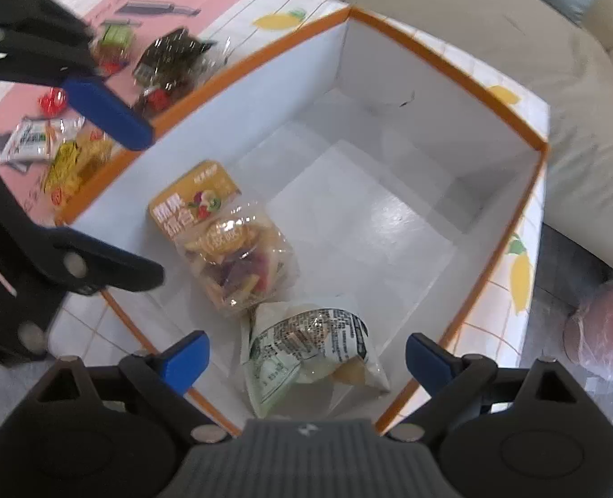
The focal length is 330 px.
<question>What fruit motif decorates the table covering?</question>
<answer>Yellow lemons with green leaves.</answer>
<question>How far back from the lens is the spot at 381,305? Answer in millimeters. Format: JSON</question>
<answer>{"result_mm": 273}</answer>
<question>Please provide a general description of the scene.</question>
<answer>A white, open-topped box holding a few packaged items stands on a table with a lemon-patterned covering. Parts of a black gripper with blue pads frame the view, and more small packets lie outside the box at the upper left. A pale, cushioned surface is visible at the upper right.</answer>
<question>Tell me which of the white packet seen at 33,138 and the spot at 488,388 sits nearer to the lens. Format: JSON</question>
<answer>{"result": "spot at 488,388"}</answer>
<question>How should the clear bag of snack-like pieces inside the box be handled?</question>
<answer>Grip it gently to avoid crushing the contents.</answer>
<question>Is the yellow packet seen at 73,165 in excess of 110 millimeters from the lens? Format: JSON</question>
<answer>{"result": true}</answer>
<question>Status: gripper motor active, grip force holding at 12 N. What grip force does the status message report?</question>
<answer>12 N.</answer>
